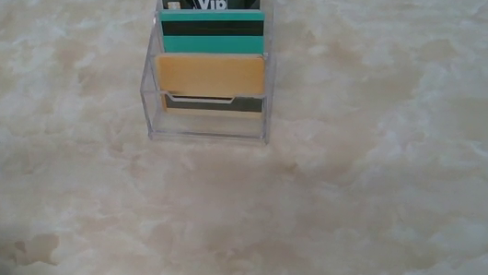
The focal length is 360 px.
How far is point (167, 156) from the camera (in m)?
0.319
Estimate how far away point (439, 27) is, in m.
0.337
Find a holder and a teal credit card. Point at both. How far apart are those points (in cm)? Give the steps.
Holder: pixel (206, 93), depth ≈ 30.7 cm
Teal credit card: pixel (229, 31), depth ≈ 29.6 cm
Difference across the image ≈ 5.1 cm
Depth difference = 30.7 − 29.6 = 1.1 cm
Distance = √(difference across the image² + depth difference²) = √(5.1² + 1.1²) = 5.2 cm
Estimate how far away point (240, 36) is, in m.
0.296
